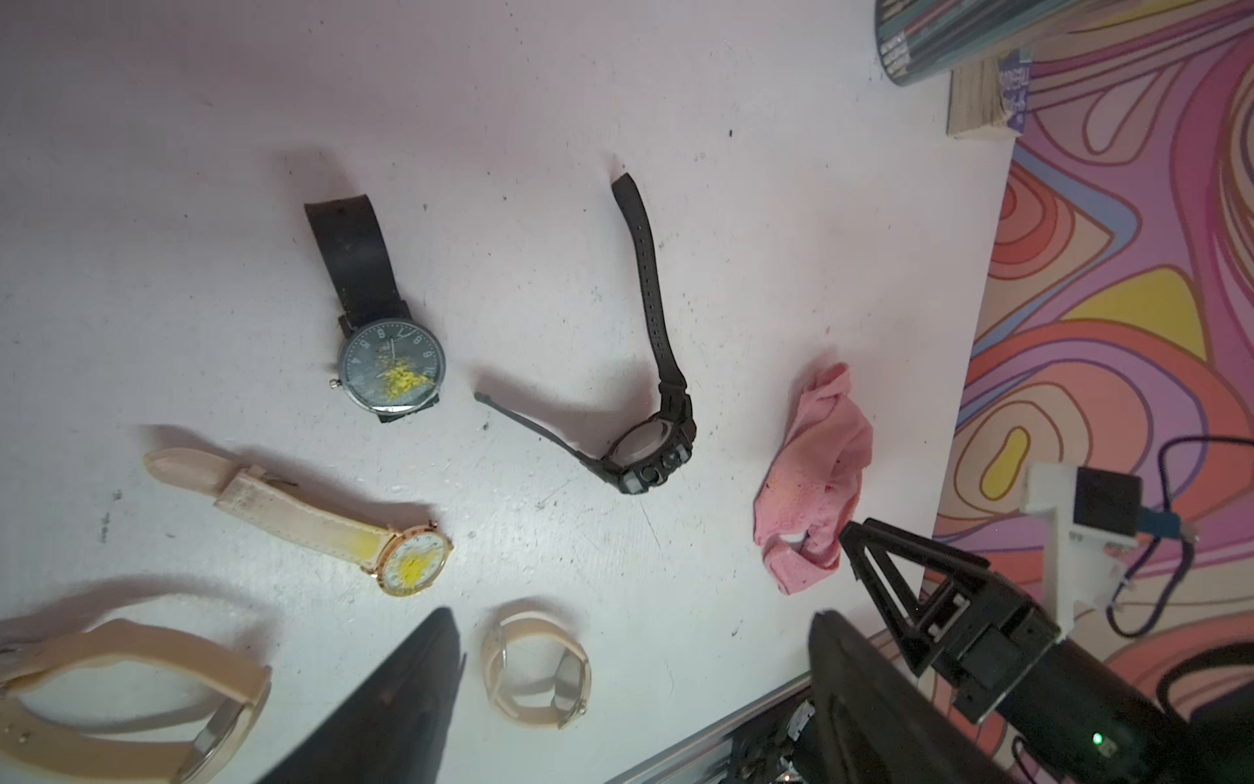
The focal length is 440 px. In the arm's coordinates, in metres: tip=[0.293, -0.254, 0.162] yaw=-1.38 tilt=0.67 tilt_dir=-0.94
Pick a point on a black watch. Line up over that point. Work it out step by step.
Black watch: at (389, 379)
Spot straight below the gripper: (454, 445)
Error right in the image ≈ -0.026 m
Error up in the image ≈ 0.035 m
Image right, in the arm's axes = (cos(yaw), sin(yaw)) = (cos(-1.38), sin(-1.38)) = (0.190, -0.982)
Image up, in the arm's axes = (-sin(yaw), cos(yaw)) = (0.982, 0.190)
Move = error right × image right + error up × image up = -0.026 × (0.190, -0.982) + 0.035 × (0.982, 0.190) = (0.029, 0.032) m
New position = tip + move = (0.293, -0.254) + (0.029, 0.032) = (0.322, -0.222) m
Distance to move = √(0.029² + 0.032²) = 0.043 m
Lined up before the move (within 0.02 m)? 0.043 ≥ 0.02, so no
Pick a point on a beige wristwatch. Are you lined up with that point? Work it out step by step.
Beige wristwatch: at (402, 559)
Spot straight below the gripper: (454, 445)
Error right in the image ≈ -0.028 m
Error up in the image ≈ -0.041 m
Image right, in the arm's axes = (cos(yaw), sin(yaw)) = (cos(-1.38), sin(-1.38)) = (0.190, -0.982)
Image up, in the arm's axes = (-sin(yaw), cos(yaw)) = (0.982, 0.190)
Move = error right × image right + error up × image up = -0.028 × (0.190, -0.982) + (-0.041) × (0.982, 0.190) = (-0.046, 0.020) m
New position = tip + move = (0.293, -0.254) + (-0.046, 0.020) = (0.247, -0.234) m
Distance to move = √((-0.046)² + 0.020²) = 0.050 m
Lined up (within 0.02 m)? 0.050 ≥ 0.02, so no
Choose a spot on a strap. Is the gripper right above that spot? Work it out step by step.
Strap: at (341, 221)
Spot straight below the gripper: (454, 445)
Error right in the image ≈ -0.037 m
Error up in the image ≈ 0.091 m
Image right, in the arm's axes = (cos(yaw), sin(yaw)) = (cos(-1.38), sin(-1.38)) = (0.190, -0.982)
Image up, in the arm's axes = (-sin(yaw), cos(yaw)) = (0.982, 0.190)
Move = error right × image right + error up × image up = -0.037 × (0.190, -0.982) + 0.091 × (0.982, 0.190) = (0.082, 0.054) m
New position = tip + move = (0.293, -0.254) + (0.082, 0.054) = (0.375, -0.200) m
Distance to move = √(0.082² + 0.054²) = 0.098 m
Lined up (within 0.02 m)? 0.098 ≥ 0.02, so no
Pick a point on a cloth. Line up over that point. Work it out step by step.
Cloth: at (807, 499)
Spot straight below the gripper: (454, 445)
Error right in the image ≈ 0.267 m
Error up in the image ≈ -0.091 m
Image right, in the arm's axes = (cos(yaw), sin(yaw)) = (cos(-1.38), sin(-1.38)) = (0.190, -0.982)
Image up, in the arm's axes = (-sin(yaw), cos(yaw)) = (0.982, 0.190)
Move = error right × image right + error up × image up = 0.267 × (0.190, -0.982) + (-0.091) × (0.982, 0.190) = (-0.039, -0.279) m
New position = tip + move = (0.293, -0.254) + (-0.039, -0.279) = (0.254, -0.533) m
Distance to move = √((-0.039)² + (-0.279)²) = 0.282 m
Lined up before the move (within 0.02 m)? 0.282 ≥ 0.02, so no
